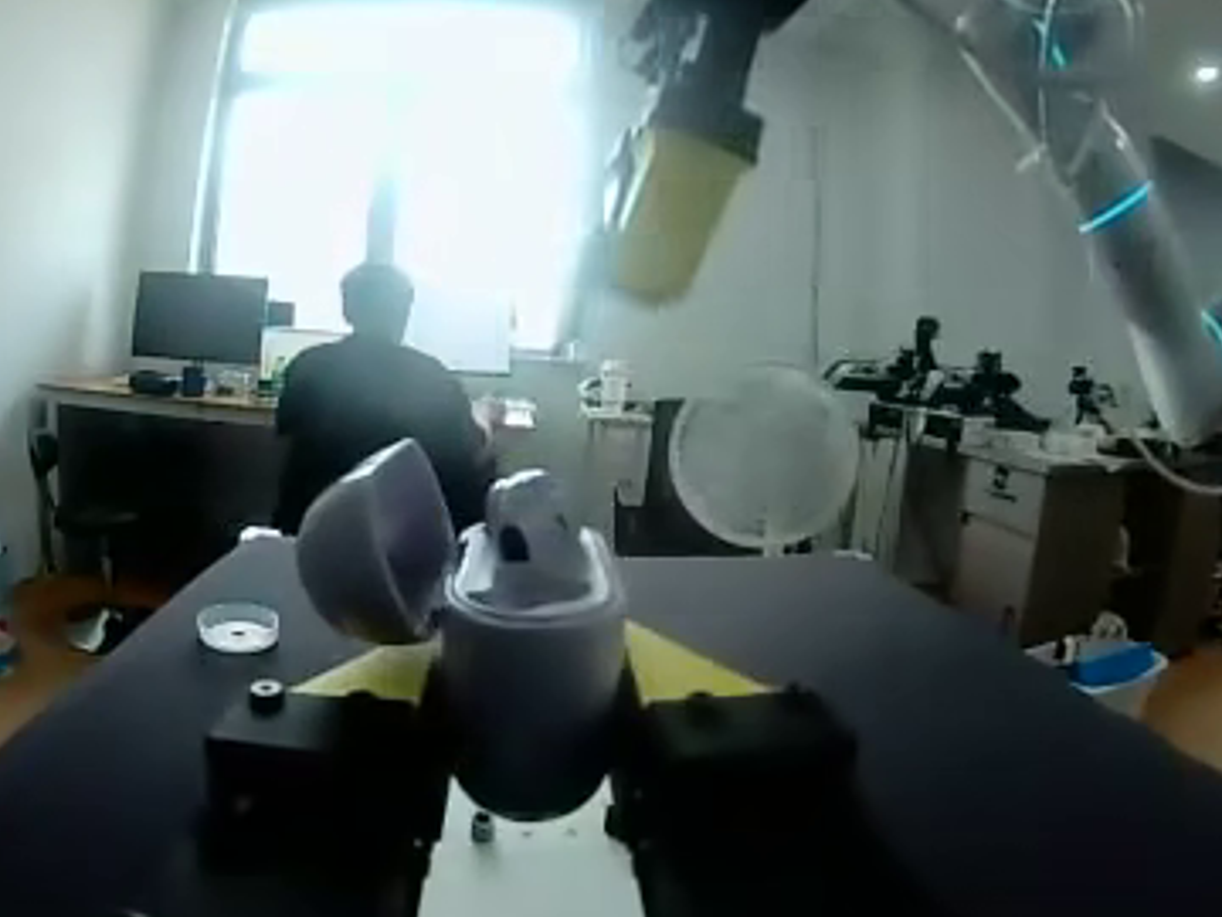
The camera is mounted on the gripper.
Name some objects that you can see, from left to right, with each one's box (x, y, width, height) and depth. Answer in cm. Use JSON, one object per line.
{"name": "black office chair", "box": [27, 428, 119, 227], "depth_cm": 181.7}
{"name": "gray desk", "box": [37, 374, 238, 54], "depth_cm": 206.8}
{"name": "computer monitor", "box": [129, 272, 139, 95], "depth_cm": 251.9}
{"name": "white round fan", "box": [669, 367, 190, 187], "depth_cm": 124.0}

